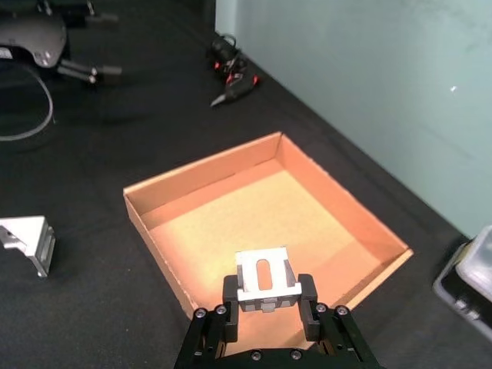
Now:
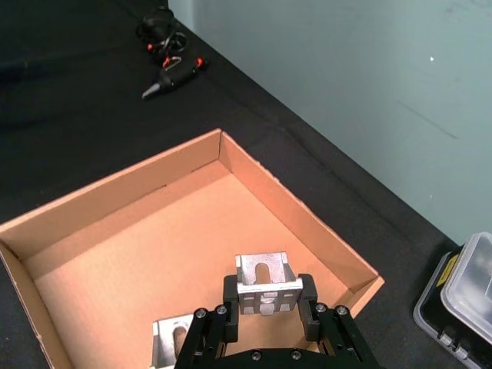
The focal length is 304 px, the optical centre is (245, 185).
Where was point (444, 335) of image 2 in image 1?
[460, 300]
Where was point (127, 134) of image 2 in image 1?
[200, 133]
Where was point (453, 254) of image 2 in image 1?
[467, 244]
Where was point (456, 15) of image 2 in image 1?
[475, 53]
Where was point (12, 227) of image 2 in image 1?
[137, 189]
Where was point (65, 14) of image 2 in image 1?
[143, 36]
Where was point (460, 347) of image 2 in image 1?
[472, 310]
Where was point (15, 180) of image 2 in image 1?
[121, 161]
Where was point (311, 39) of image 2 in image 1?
[344, 66]
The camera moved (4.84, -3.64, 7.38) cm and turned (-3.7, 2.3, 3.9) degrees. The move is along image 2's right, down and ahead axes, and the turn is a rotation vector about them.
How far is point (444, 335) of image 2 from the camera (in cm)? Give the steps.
In image 1: (460, 300)
Lens distortion: small
Corrected for the turn = (460, 300) rotated by (3.7, -2.3, -3.9) degrees = (444, 262)
Parallax in y = 262 − 335 = -73 px
Pixels from centre = 262 − 185 = 77 px
Depth = (focal length × move down − pixels from centre × move ahead) / parallax = (304 × (-3.64) − 77 × 7.38) / (-73) = (-1106.56 − 568.26) / (-73) = -1674.82 / (-73) = 22.9 cm
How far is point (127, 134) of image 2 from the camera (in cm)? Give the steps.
In image 1: (200, 133)
Lens distortion: small
Corrected for the turn = (200, 133) rotated by (3.7, -2.3, -3.9) degrees = (183, 116)
Parallax in x = 183 − 127 = 56 px
Pixels from centre = 183 − 245 = -62 px
Depth = (focal length × move right − pixels from centre × move ahead) / parallax = (304 × 4.84 − (-62) × 7.38) / 56 = (1471.36 − (-457.56)) / 56 = 1928.92 / 56 = 34.4 cm
